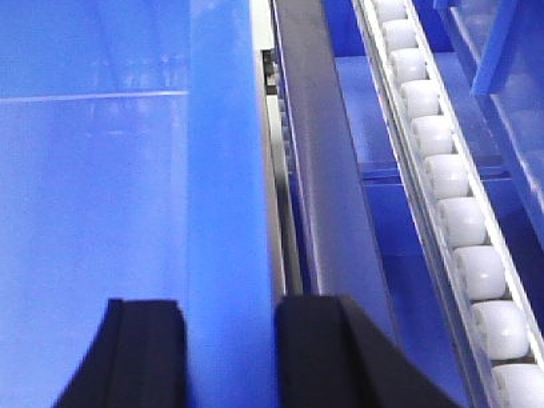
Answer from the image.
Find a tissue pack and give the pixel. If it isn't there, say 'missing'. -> missing
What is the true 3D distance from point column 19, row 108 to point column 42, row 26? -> around 0.055 m
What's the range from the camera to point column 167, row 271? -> around 0.300 m
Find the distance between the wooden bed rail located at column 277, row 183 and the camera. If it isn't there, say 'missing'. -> missing
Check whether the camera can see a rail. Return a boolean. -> true
